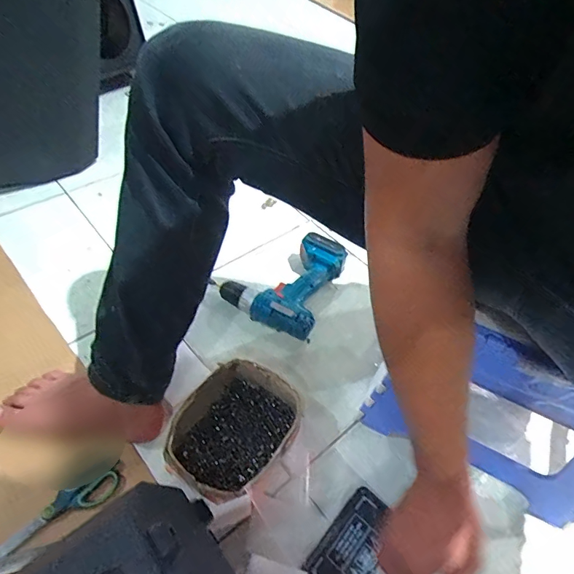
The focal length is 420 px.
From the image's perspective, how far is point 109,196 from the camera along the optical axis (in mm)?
1005

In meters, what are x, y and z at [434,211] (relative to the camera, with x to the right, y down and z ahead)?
(0.105, -0.054, 0.298)

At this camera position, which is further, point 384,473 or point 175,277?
point 384,473

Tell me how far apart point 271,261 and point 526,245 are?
2.037ft

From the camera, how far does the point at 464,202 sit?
302 millimetres

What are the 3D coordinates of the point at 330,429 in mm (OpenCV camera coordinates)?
(68, 222, 652)

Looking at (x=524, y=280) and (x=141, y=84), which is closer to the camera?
(x=524, y=280)

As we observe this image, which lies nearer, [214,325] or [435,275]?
[435,275]

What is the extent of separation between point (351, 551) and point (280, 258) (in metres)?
0.584

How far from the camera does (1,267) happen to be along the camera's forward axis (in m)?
0.798

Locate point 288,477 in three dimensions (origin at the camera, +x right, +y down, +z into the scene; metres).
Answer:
(0.002, 0.273, 0.598)

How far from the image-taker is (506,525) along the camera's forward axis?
58.7 cm

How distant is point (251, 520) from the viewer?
0.548 metres

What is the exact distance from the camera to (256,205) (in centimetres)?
98.4

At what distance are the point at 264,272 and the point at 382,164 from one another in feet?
2.116

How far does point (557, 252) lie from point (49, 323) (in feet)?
2.513

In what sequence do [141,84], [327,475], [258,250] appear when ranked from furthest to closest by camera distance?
[258,250] > [327,475] > [141,84]

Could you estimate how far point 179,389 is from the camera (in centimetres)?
66.2

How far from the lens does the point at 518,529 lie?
57.8 centimetres

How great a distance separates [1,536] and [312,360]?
50.3 centimetres

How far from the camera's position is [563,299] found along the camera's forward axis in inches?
13.88

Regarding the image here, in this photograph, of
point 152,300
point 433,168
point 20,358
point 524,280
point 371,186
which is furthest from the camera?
point 20,358

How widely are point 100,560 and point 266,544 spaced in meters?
0.319
